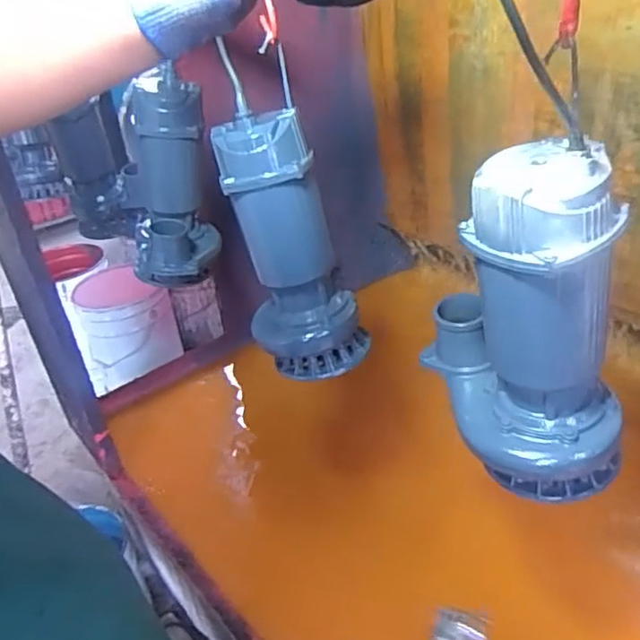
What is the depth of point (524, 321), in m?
0.597
